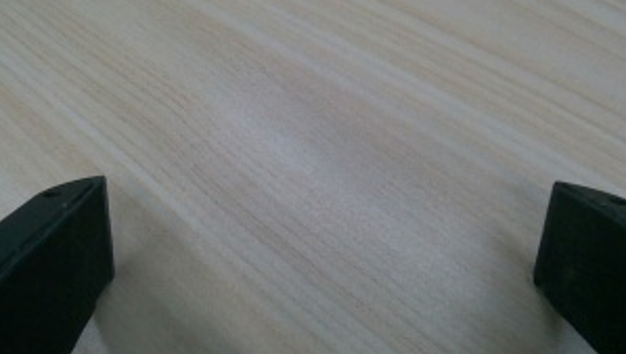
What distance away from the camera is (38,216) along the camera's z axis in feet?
0.198

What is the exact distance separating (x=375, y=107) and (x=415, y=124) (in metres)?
0.011

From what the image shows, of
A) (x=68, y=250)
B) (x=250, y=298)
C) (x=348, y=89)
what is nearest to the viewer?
(x=68, y=250)

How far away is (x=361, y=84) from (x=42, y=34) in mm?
91

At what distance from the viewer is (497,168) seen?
114 mm

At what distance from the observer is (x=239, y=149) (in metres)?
0.111

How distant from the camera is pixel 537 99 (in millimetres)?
123

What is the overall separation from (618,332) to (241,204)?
0.237 feet

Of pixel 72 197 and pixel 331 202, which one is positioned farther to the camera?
pixel 331 202

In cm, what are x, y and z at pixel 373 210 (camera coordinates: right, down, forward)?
(1.4, 0.8, 10.7)

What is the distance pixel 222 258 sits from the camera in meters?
0.099

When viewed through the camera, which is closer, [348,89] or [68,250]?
[68,250]

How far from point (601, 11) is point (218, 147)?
120 millimetres

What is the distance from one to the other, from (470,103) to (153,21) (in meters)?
0.091

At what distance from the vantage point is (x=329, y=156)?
112 millimetres

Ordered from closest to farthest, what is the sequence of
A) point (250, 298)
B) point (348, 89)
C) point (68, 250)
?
point (68, 250) → point (250, 298) → point (348, 89)

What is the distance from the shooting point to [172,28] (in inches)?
4.97

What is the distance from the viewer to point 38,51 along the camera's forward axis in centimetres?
12.0

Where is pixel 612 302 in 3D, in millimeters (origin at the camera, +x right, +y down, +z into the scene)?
(45, 19, 73)

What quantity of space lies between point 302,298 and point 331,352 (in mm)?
12

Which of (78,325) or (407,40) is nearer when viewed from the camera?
(78,325)

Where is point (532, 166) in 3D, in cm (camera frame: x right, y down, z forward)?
(5.3, -0.3, 11.5)

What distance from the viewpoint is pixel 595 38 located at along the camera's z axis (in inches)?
5.28
